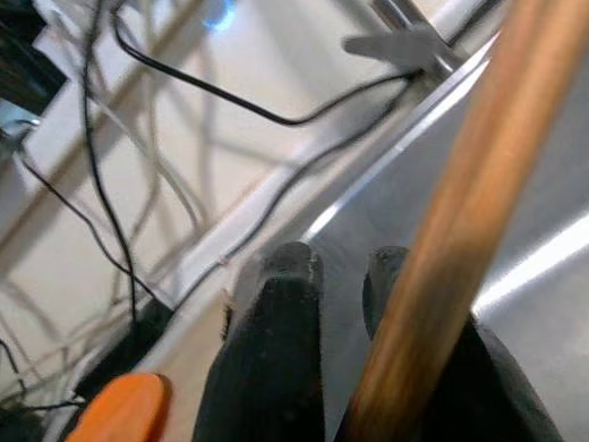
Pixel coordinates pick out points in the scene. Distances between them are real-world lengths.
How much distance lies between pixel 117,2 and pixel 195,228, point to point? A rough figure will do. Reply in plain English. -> Pixel 117,2 and pixel 195,228 sit about 0.24 m from each other.
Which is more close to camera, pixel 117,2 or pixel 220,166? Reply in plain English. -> Out of pixel 117,2 and pixel 220,166, closest to the camera is pixel 117,2.
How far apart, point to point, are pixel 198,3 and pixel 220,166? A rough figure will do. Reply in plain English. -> The 3D distance between pixel 198,3 and pixel 220,166 comes to 0.16 m.
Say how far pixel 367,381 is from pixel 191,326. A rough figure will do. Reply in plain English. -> The distance separating pixel 367,381 and pixel 191,326 is roughly 0.36 m.
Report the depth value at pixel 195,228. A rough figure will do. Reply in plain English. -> The distance from the camera to pixel 195,228 comes out to 0.53 m.
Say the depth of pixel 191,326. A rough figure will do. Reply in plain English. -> The distance between the lens and pixel 191,326 is 0.40 m.
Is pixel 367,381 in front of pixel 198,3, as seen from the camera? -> Yes
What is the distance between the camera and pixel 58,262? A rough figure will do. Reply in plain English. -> The scene depth at pixel 58,262 is 0.54 m.
